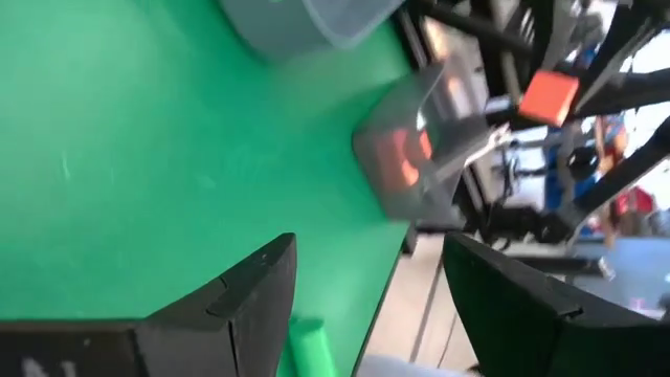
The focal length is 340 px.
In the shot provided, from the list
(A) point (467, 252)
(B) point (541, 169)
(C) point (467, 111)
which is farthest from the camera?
(B) point (541, 169)

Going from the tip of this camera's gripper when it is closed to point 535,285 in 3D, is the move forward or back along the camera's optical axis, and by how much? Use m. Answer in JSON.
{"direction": "back", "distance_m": 0.042}

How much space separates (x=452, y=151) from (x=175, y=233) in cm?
40.0

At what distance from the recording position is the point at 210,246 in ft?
0.736

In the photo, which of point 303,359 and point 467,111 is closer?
point 303,359

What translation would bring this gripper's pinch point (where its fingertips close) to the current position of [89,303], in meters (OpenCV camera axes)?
(-0.136, 0.037, 0.060)

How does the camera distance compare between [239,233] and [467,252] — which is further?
[239,233]

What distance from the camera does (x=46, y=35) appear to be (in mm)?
166

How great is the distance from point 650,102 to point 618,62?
0.218 meters

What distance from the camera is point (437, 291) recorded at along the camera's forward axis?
2.290 metres

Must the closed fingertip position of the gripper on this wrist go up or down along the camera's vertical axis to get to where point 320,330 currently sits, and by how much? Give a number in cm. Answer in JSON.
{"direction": "down", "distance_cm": 8.4}

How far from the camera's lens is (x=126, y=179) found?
188mm

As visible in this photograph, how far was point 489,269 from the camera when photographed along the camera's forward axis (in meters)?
0.078

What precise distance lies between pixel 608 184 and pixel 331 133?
53.9cm

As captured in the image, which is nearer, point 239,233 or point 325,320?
point 239,233

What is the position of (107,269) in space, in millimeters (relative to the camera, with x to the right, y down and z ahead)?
(-122, 41, 177)

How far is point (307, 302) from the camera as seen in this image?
0.287 meters

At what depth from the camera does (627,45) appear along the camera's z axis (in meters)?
0.228

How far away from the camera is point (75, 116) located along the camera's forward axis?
0.173m

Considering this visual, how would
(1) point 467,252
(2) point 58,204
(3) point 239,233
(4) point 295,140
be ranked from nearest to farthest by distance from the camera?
(1) point 467,252, (2) point 58,204, (3) point 239,233, (4) point 295,140

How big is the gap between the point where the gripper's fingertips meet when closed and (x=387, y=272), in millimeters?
290

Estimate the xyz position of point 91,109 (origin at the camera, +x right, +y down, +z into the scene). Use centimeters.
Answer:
(-13.1, -4.4, 17.8)

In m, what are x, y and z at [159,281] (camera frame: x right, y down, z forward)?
(-0.104, 0.052, 0.197)

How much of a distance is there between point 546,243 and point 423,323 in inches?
65.97

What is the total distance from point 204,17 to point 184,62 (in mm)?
40

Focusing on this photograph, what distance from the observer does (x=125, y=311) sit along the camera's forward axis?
0.596ft

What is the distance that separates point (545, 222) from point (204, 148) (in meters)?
0.601
